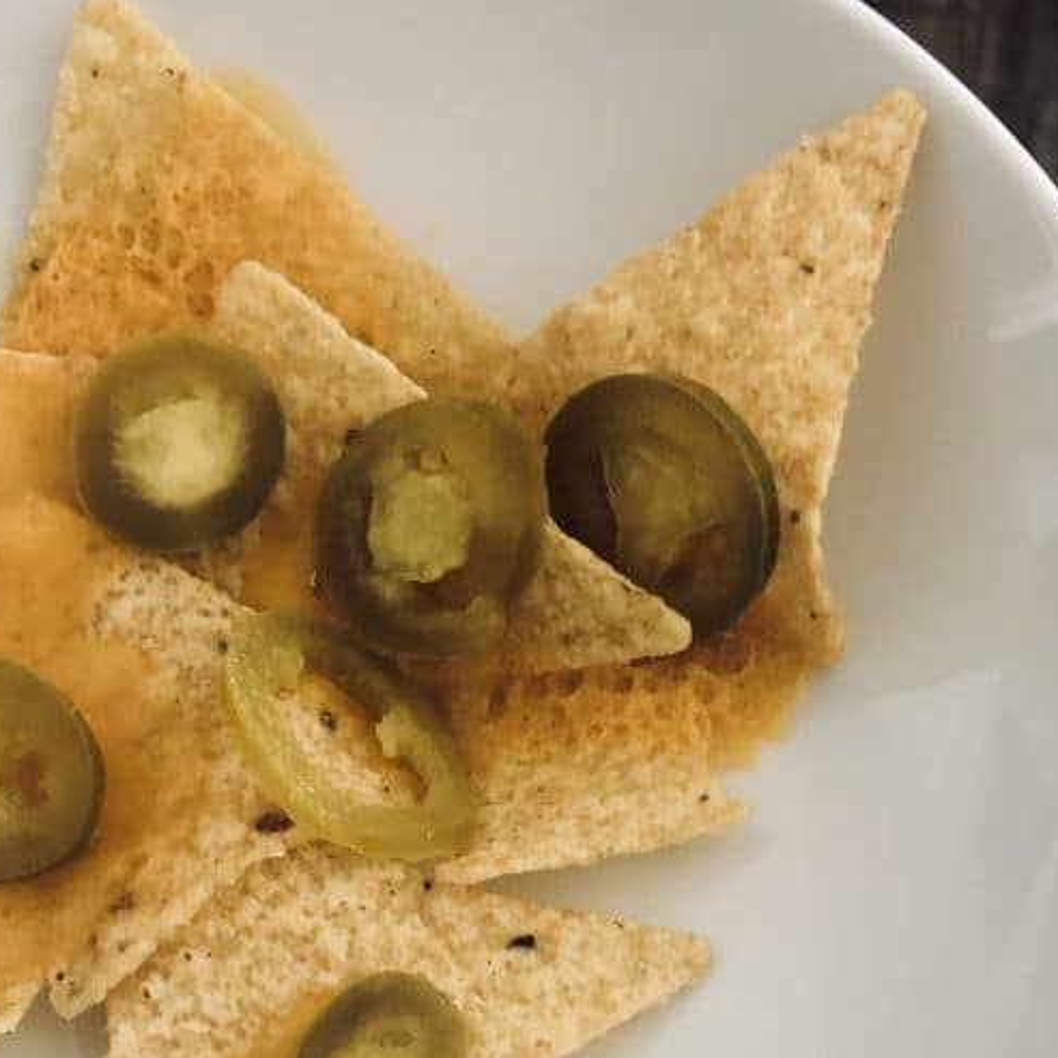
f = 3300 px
Q: Determine the physical width of the jalapeno slice @ x=667, y=493. Give it in meters. Leave out the unit.
A: 0.033
Q: Estimate depth: the nacho chip pile. Give it in meters. Leave out the unit.
A: 0.415
Q: the depth at the jalapeno slice @ x=667, y=493 (meters)? Leave out the unit.
A: 0.411
